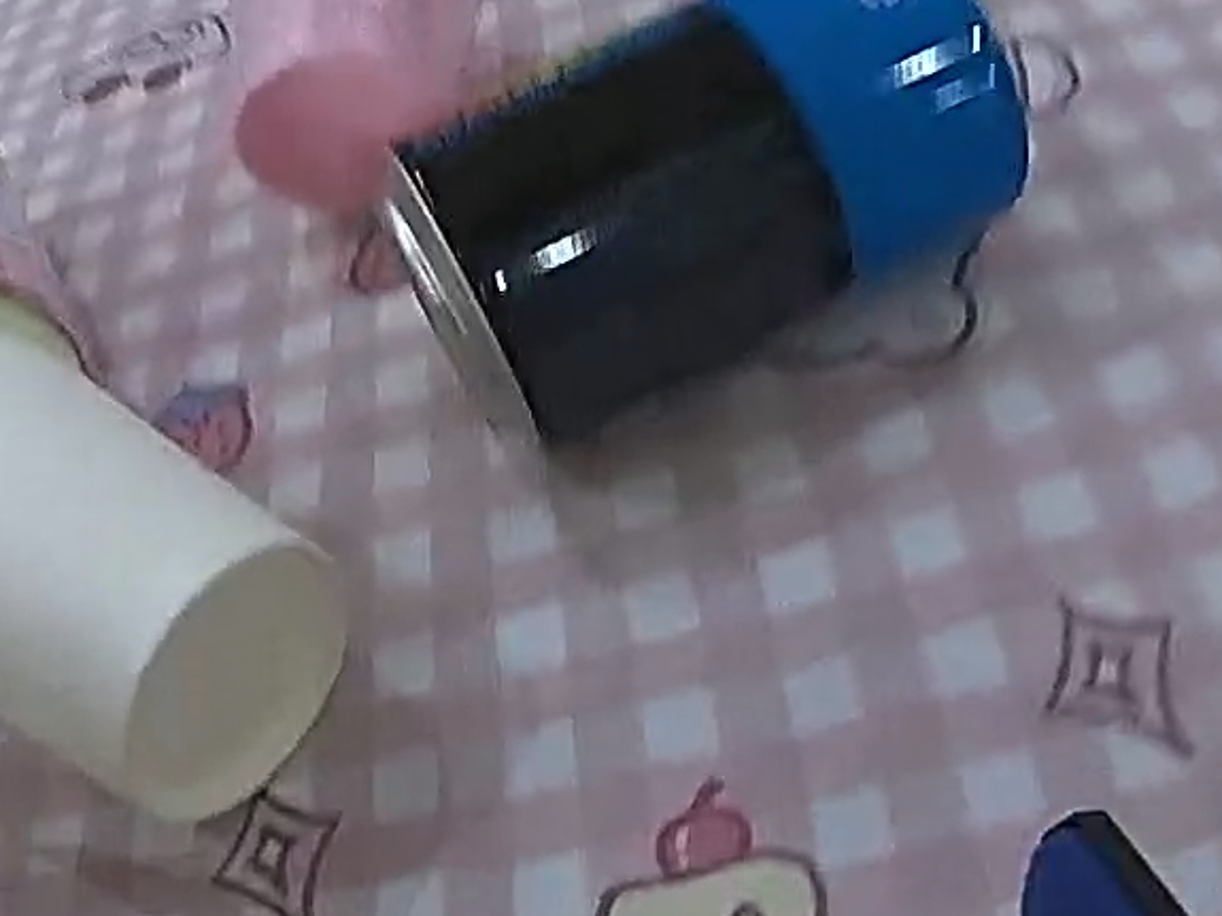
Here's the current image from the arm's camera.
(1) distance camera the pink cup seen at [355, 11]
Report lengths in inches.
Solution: About 11.8 in from the camera.
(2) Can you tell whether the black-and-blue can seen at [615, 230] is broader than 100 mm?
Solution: No
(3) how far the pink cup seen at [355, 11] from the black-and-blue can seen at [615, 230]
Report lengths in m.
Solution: Looks like 0.120 m.
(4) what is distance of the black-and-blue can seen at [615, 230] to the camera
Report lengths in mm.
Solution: Roughly 217 mm from the viewpoint.
